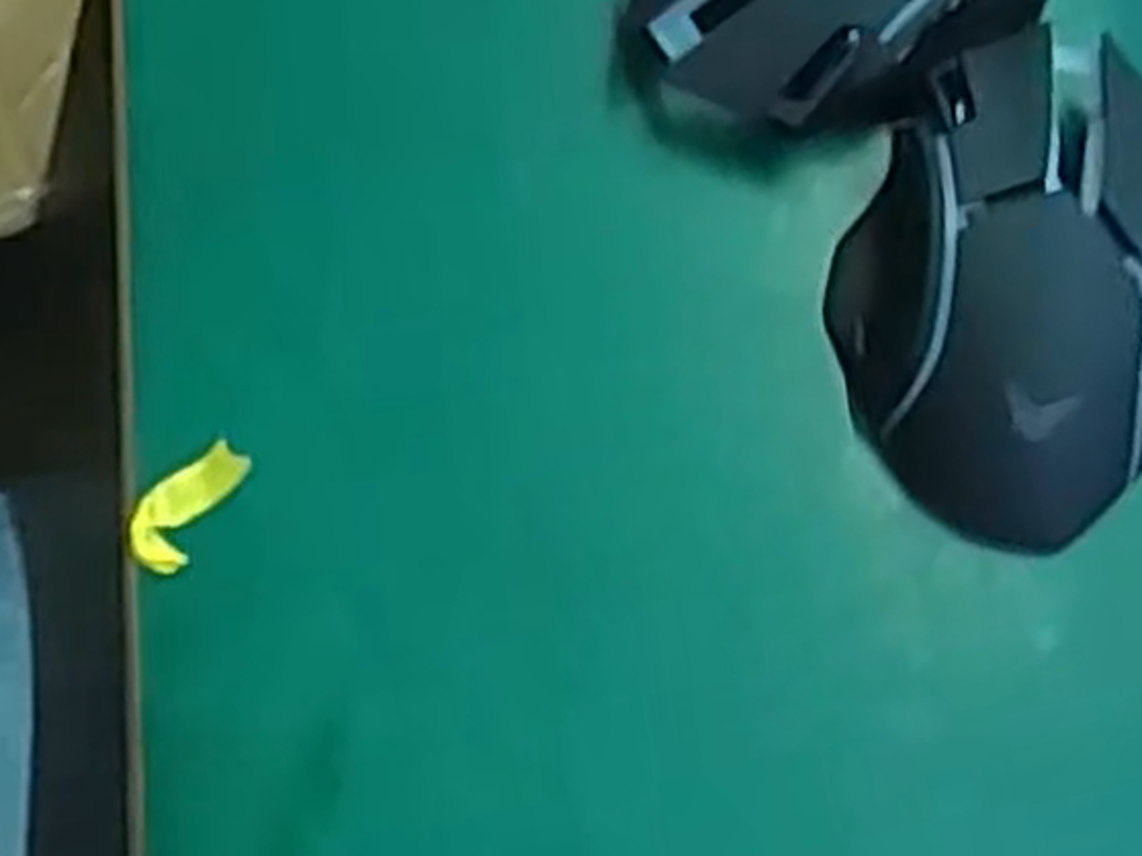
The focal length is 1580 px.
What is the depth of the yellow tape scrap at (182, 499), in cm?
33.7
